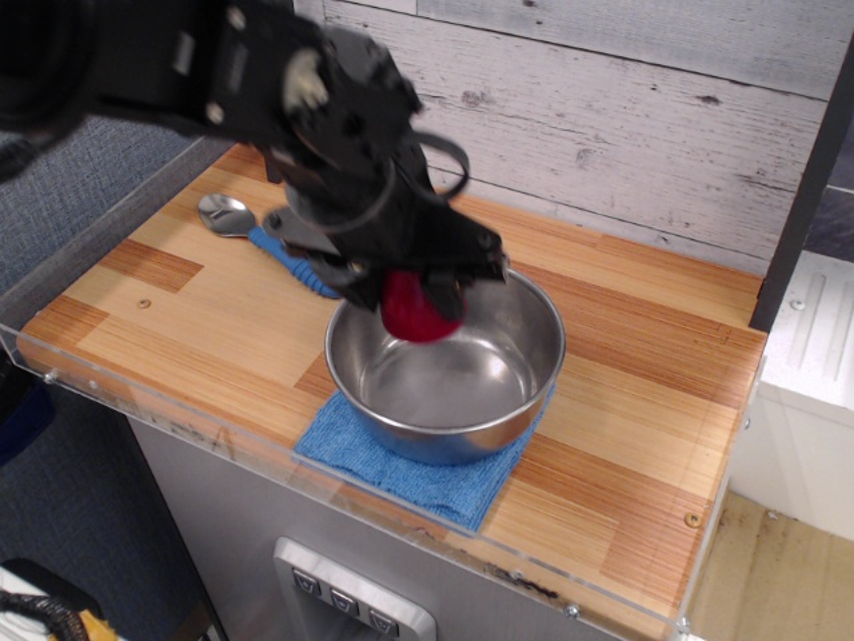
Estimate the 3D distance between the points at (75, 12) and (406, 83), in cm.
12.8
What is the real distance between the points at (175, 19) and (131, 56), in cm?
1.4
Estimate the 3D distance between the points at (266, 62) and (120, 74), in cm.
4.0
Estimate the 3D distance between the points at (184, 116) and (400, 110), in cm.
8.4
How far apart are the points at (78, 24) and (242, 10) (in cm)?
5.0
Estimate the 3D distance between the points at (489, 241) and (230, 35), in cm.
14.6
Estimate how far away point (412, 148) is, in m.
0.312
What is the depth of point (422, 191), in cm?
32.5
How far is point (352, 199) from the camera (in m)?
0.270
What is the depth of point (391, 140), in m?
0.262
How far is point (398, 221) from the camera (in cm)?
30.7
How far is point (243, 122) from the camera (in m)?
0.202
